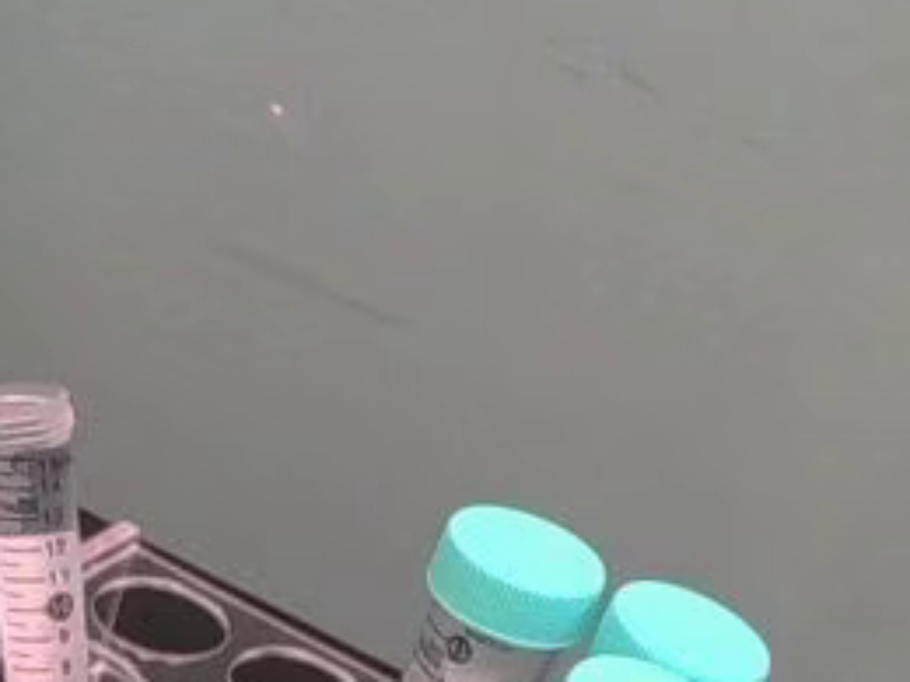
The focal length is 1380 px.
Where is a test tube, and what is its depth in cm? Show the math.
Location: (22, 421)
Edges: (2, 664), (89, 654)
Size in pixels = sqrt((89 - 2)^2 + (664 - 654)^2) = 88 px
True size: about 1.6 cm
Distance = focal length * true size / size in pixels = 1380 * 1.6 / 88 = 25.1 cm
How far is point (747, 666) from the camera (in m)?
0.260
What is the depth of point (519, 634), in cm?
26.4
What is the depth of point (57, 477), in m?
0.257
